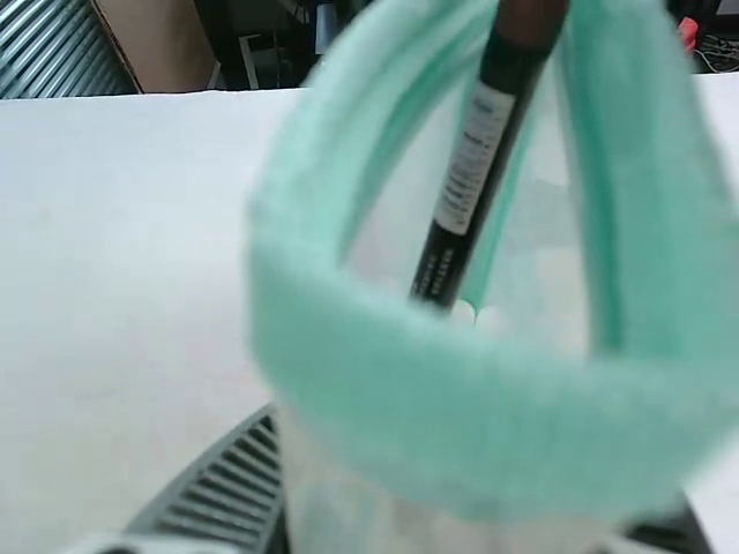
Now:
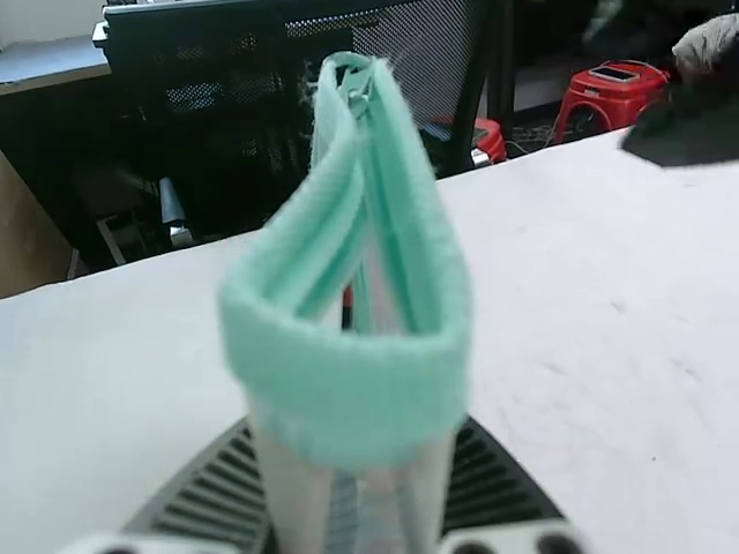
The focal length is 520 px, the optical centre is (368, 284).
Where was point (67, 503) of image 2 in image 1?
[200, 281]
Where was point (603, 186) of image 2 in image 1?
out of view
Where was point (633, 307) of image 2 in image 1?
out of view
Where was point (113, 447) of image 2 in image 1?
[245, 244]
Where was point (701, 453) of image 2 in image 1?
out of view
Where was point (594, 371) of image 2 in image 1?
out of view
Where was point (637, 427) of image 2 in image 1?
out of view
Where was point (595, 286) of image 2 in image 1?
out of view
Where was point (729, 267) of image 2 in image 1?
out of view
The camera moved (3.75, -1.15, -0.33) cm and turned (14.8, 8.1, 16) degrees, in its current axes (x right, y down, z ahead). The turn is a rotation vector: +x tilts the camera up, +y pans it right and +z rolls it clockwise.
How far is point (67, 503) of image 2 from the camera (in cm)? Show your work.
Same point in image 1: (200, 281)
Lens distortion: small
With the camera's turn undone = (200, 281) rotated by (-14.8, -8.1, -16) degrees = (131, 484)
Shift in x = 131 - 67 = 64 px
Pixels from centre = 131 - 368 = -237 px
Depth = (focal length × move right - pixels from centre × move ahead) / shift = (520 × 3.75 - (-237) × (-0.33)) / 64 = (1950 - 78.21) / 64 = 1871.79 / 64 = 29.2 cm
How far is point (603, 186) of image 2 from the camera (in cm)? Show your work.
Same point in image 1: out of view, so can't triangulate
Estimated depth ≈ 43.8 cm
